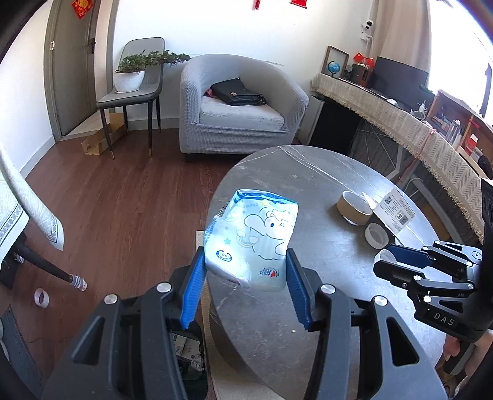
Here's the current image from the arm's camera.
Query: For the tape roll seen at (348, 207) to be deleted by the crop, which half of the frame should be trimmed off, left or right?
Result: right
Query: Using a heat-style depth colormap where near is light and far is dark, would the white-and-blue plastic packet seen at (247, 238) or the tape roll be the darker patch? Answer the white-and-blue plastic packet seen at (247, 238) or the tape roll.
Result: the tape roll
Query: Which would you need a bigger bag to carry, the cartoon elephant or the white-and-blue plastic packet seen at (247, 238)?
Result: the white-and-blue plastic packet
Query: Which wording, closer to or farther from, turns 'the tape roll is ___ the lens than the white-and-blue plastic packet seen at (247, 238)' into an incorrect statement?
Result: closer to
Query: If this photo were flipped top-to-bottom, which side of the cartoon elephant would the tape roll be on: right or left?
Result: right
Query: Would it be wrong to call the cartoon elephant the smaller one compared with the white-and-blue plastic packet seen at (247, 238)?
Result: no
